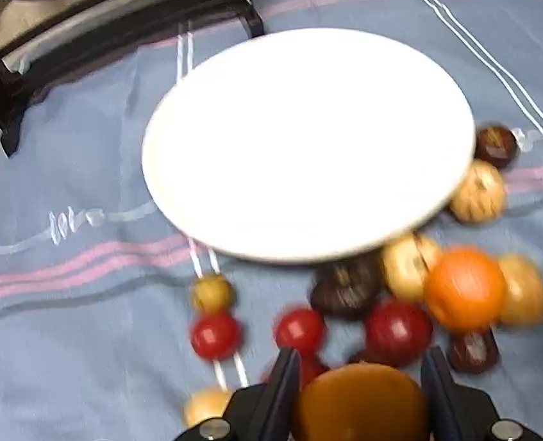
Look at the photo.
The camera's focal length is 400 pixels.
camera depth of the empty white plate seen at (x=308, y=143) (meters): 0.310
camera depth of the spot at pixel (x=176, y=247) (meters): 0.283
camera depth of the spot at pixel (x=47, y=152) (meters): 0.385
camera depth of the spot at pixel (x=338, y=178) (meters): 0.284
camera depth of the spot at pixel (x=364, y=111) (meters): 0.321
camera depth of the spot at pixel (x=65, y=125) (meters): 0.405
